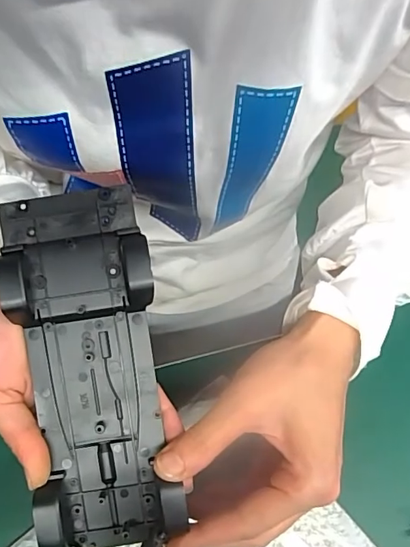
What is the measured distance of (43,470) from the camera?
0.226 metres

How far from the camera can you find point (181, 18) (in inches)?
9.59

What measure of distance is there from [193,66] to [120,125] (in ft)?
0.162

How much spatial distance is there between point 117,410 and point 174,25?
19.1 cm

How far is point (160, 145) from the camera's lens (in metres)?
0.291

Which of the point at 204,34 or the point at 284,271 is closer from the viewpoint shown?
the point at 204,34

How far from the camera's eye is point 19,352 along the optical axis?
24.0 cm

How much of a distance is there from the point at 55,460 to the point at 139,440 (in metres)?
0.047

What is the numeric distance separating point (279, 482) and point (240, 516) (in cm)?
2.8

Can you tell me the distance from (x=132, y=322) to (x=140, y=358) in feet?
0.066

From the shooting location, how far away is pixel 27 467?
22.3 cm

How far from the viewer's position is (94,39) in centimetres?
24.6

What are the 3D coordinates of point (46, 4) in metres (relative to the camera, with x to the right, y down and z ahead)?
(-0.074, -0.120, 0.233)

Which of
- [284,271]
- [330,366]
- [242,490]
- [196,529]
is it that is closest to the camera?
[196,529]

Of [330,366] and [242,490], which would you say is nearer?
[330,366]

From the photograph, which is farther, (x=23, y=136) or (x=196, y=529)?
(x=23, y=136)

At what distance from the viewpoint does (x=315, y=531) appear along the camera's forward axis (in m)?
0.295

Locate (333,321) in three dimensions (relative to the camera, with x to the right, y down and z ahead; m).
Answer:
(0.071, 0.029, 0.272)

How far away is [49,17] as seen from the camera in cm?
23.6

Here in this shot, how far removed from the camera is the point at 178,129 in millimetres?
285

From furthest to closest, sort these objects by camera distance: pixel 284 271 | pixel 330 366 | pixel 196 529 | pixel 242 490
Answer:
pixel 284 271 > pixel 242 490 > pixel 330 366 > pixel 196 529

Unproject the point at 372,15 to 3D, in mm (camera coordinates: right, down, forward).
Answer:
(73, -112, 249)

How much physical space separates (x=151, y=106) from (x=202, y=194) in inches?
2.69
